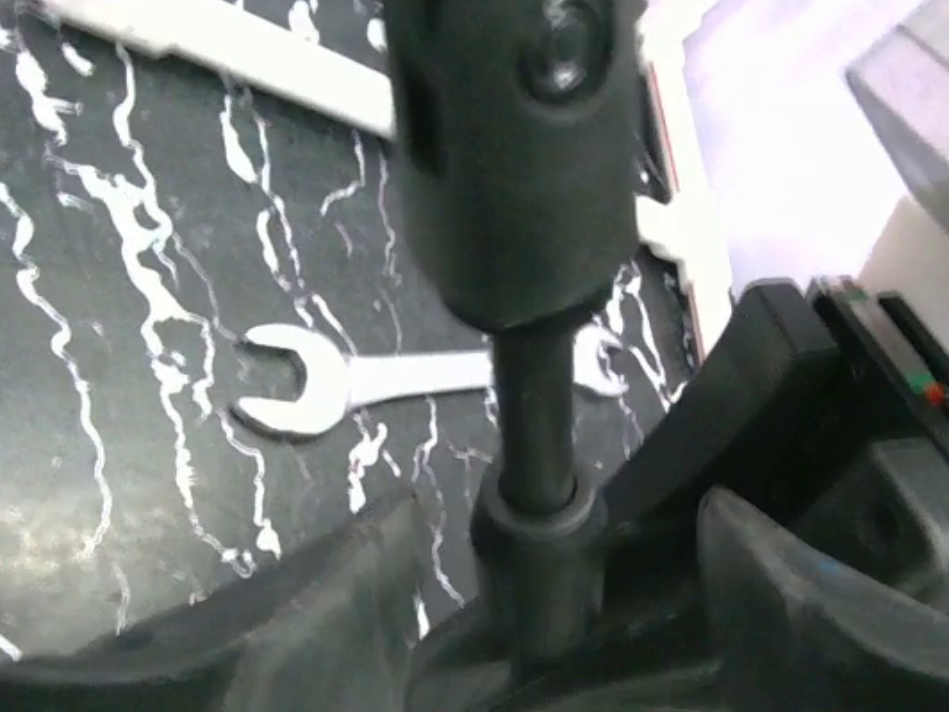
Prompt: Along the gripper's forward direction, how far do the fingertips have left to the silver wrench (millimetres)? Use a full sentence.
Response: Projected onto the approach axis, the distance from the fingertips to the silver wrench comes to 136 mm.

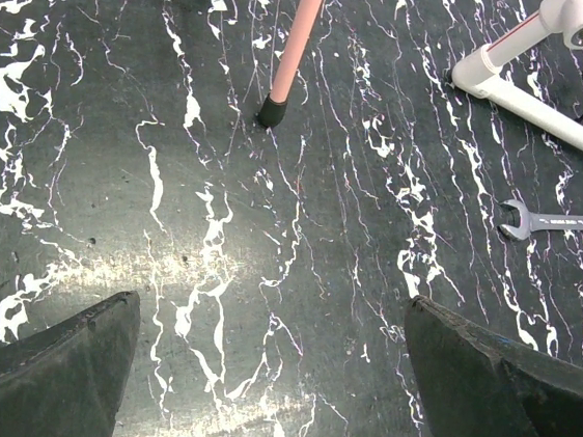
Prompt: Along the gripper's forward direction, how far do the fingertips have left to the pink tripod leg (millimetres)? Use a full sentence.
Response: Projected onto the approach axis, the distance from the fingertips to the pink tripod leg comes to 237 mm.

